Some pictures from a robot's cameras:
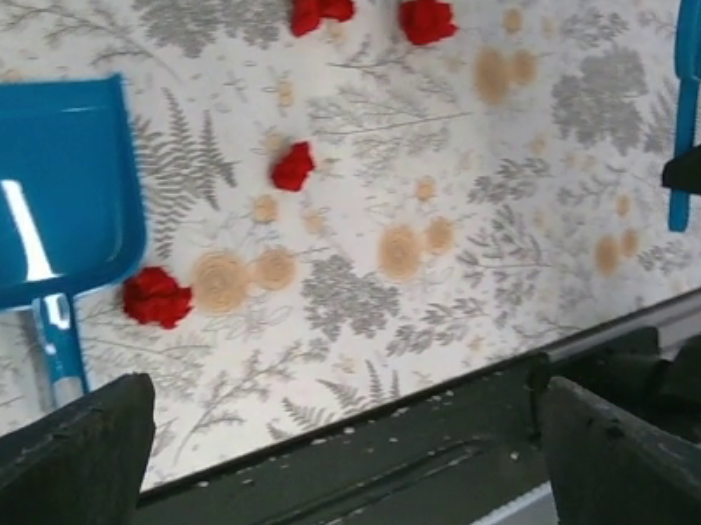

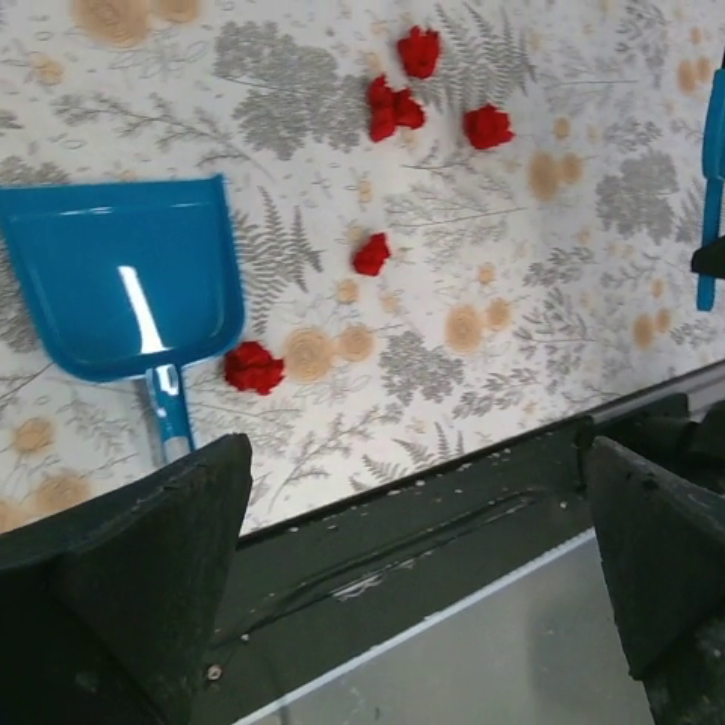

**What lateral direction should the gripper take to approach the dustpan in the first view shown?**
Left.

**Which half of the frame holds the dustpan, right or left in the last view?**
Left.

